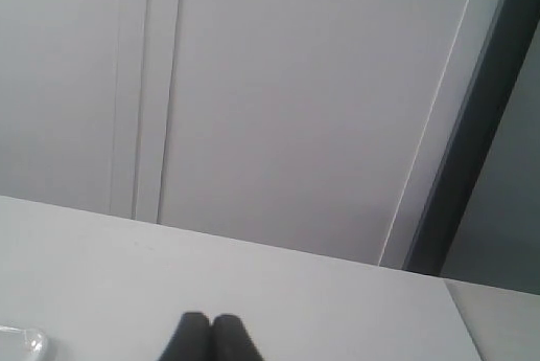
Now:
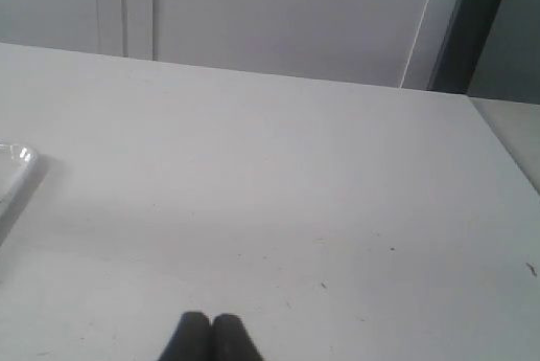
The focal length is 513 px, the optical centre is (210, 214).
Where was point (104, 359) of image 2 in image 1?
out of view
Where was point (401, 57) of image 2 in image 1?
[385, 218]
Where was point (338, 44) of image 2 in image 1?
[328, 204]
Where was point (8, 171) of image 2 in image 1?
[21, 359]
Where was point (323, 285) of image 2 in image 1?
out of view
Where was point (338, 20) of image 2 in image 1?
[328, 184]
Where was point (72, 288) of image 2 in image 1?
out of view
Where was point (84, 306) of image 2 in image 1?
out of view
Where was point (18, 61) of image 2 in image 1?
[37, 223]
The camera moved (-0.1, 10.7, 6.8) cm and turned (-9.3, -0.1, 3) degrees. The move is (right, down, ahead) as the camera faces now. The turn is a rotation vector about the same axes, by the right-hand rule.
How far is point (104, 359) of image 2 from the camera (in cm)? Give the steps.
Match in image 1: out of view, so can't triangulate
Estimated depth ≈ 30.8 cm
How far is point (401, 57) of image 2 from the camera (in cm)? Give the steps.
Match in image 1: (385, 218)
Lens distortion: small
Corrected for the turn = (385, 218) rotated by (9.3, 0.1, -3) degrees = (386, 125)
Parallax in y = 125 - 57 = 68 px
Pixels from centre = 125 - 214 = -89 px
Depth = (focal length · move down - pixels from centre · move ahead) / parallax = (513 · 10.7 - (-89) · 6.8) / 68 = (5489.1 - (-605.2)) / 68 = 6094.3 / 68 = 89.6 cm
